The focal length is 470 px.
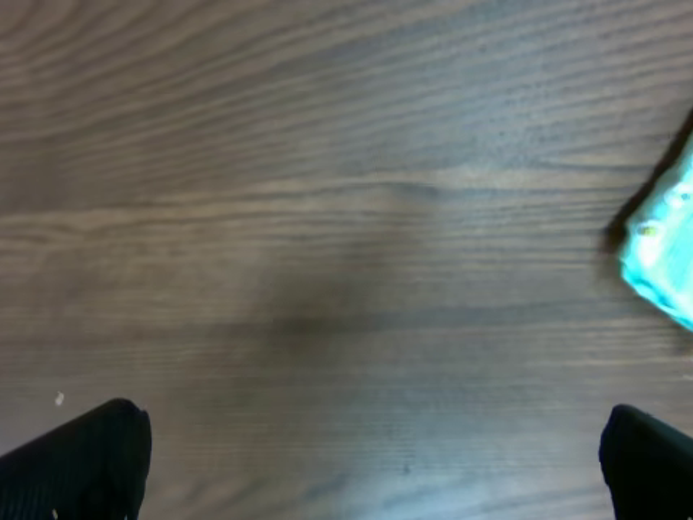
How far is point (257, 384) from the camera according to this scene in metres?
0.262

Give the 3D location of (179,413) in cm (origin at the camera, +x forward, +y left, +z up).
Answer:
(27.1, 9.4, -8.8)

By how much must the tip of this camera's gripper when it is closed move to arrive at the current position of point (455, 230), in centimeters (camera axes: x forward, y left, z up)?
(14.4, -5.2, 4.9)

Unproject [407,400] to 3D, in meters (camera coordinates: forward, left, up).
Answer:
(0.251, -0.033, -0.076)

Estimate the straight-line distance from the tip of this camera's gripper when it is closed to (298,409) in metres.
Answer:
0.175

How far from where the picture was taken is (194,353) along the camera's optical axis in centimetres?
26.6

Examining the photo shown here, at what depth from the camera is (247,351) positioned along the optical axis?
0.858 feet

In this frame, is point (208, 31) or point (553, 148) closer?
point (553, 148)

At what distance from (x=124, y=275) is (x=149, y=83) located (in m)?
0.106

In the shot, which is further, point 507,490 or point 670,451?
point 507,490

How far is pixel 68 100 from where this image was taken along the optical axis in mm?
264

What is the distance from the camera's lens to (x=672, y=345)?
0.228 metres

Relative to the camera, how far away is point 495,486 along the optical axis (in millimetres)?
248

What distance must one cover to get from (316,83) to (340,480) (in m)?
0.215

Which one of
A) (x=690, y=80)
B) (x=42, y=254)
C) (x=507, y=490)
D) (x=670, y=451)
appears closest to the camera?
(x=670, y=451)

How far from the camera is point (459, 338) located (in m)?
0.244

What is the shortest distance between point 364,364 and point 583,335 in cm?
11.5

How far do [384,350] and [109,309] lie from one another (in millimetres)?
157

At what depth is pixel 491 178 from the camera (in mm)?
234

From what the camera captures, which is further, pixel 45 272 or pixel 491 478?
pixel 45 272

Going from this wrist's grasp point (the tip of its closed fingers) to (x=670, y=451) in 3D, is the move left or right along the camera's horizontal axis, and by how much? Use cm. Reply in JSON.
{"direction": "right", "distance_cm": 4.8}

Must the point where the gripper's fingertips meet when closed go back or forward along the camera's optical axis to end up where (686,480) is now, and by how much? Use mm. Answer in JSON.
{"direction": "back", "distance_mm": 27}

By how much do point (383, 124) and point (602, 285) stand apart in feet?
0.454

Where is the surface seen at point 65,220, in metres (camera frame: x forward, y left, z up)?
(0.270, 0.157, 0.022)

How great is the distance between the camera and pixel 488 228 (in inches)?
9.32

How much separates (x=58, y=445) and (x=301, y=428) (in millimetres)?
198

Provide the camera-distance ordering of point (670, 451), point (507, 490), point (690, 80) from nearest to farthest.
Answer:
1. point (670, 451)
2. point (690, 80)
3. point (507, 490)
